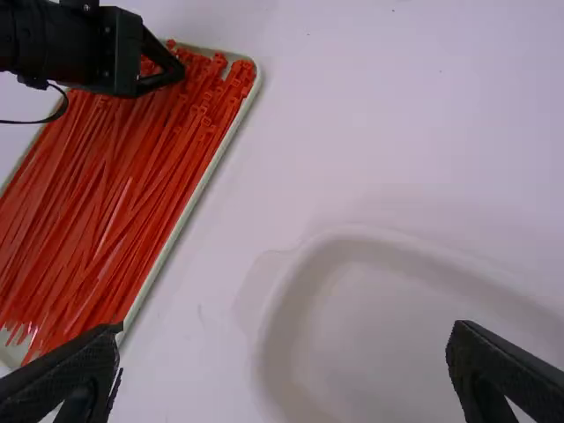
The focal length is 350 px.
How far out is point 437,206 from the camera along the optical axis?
26.1 cm

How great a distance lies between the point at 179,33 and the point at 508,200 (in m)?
0.400

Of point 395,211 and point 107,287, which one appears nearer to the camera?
point 395,211

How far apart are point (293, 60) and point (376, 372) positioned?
11.64 inches

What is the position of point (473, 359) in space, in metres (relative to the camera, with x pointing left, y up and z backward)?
(-0.046, -0.035, -0.083)

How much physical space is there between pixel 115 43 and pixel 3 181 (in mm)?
281

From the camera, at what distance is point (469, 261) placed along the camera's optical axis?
0.698ft

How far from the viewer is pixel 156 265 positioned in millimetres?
307

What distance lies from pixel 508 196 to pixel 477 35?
15.2 cm

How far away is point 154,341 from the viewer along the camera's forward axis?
0.296 m

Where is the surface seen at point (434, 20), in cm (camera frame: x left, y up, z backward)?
(-14.0, 18.1, -31.7)

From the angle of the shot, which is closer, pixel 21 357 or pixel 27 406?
pixel 27 406

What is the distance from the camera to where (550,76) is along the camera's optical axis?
0.267 meters

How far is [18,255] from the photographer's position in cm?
37.1

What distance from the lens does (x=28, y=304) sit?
34.1 cm

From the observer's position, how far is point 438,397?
0.715 feet

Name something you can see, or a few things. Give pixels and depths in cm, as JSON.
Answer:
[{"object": "white bin", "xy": [370, 241], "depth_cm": 23.4}]

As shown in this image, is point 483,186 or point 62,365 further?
point 483,186
